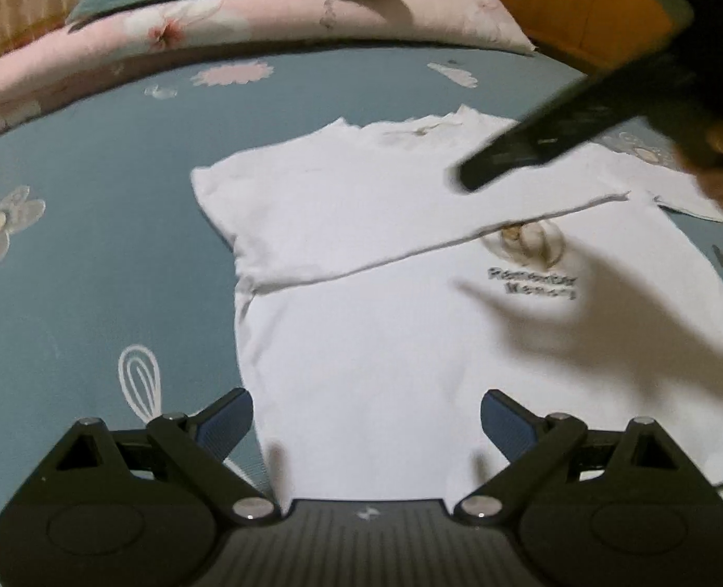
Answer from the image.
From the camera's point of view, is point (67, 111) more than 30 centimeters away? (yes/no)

yes

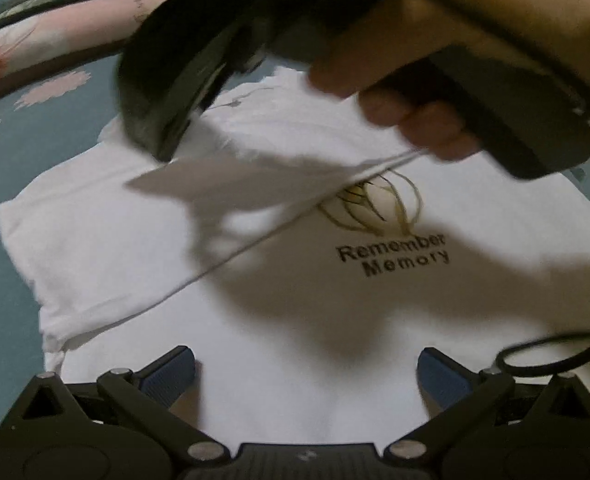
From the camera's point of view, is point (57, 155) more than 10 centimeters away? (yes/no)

yes

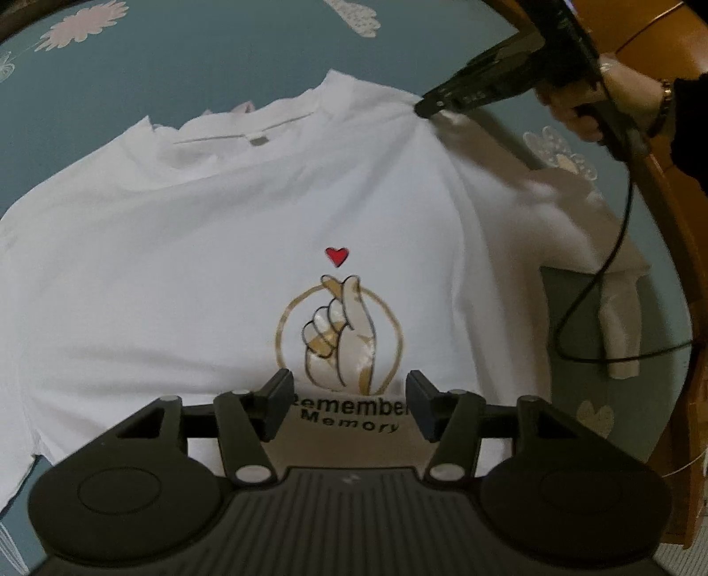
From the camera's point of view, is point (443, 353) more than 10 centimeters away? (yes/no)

yes

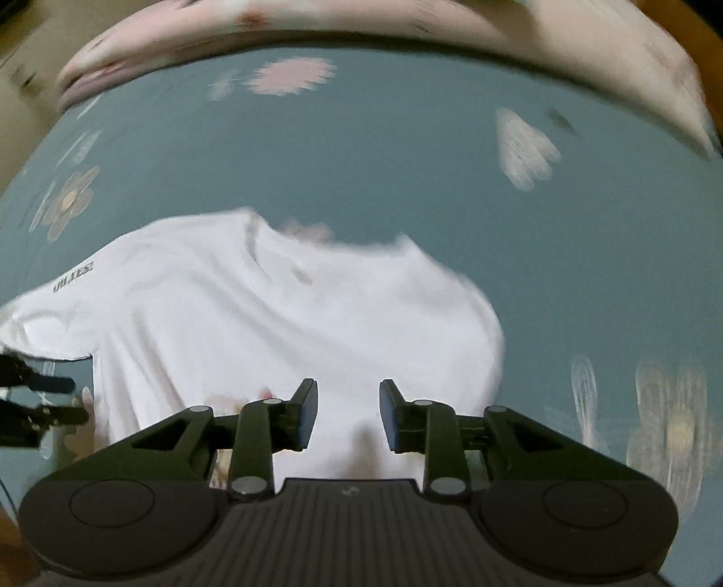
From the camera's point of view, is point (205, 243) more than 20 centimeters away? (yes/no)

yes

